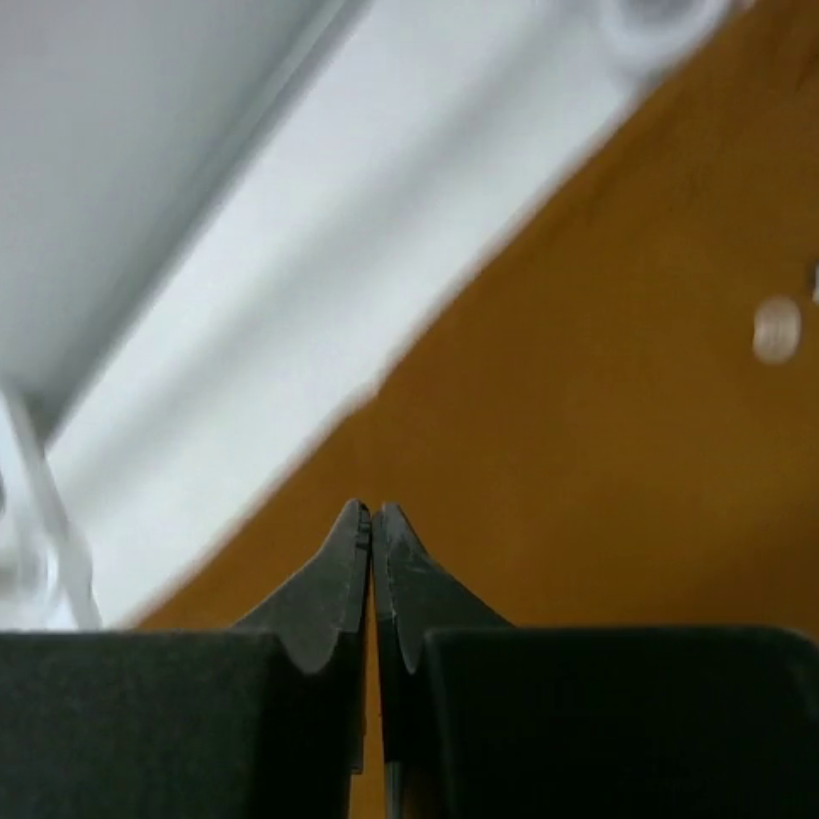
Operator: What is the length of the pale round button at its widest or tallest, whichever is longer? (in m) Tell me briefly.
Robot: close to 0.026 meters
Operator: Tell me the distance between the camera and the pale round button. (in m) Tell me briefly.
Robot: It's about 0.257 meters away.
